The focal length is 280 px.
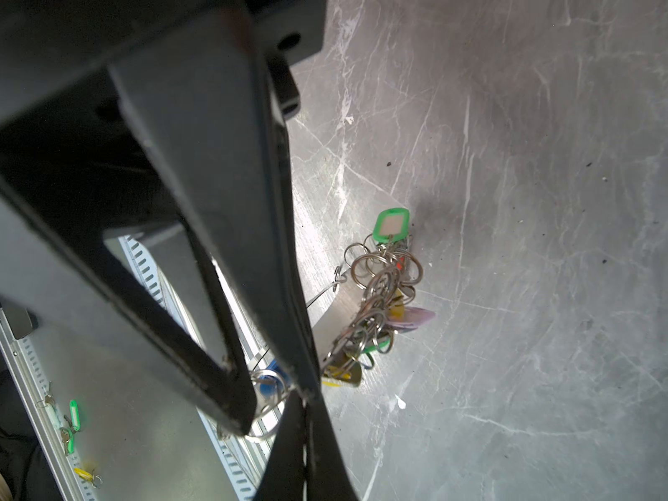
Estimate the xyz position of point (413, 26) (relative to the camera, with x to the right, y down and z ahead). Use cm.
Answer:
(6.1, -16.4, 22.3)

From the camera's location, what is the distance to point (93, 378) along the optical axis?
1.361 ft

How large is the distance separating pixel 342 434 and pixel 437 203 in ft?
0.778

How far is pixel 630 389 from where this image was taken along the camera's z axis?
22.7 centimetres

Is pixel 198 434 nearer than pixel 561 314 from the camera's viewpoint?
No

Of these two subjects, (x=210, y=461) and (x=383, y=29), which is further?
(x=210, y=461)

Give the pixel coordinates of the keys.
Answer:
[398,314]

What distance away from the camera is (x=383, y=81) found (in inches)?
9.27

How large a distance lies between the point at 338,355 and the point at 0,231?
11.5 centimetres

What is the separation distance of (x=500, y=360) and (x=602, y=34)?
0.223 meters

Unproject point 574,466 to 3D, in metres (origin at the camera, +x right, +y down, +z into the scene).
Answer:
(0.185, 0.157, 0.245)

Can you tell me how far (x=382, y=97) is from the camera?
23.8cm

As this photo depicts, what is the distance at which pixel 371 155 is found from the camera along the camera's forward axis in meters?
0.248

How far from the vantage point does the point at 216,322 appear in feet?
0.270

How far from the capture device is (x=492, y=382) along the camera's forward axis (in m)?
0.252

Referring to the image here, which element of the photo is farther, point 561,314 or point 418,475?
point 418,475

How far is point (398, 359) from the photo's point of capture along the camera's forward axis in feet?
0.890

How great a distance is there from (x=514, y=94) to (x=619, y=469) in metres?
0.270
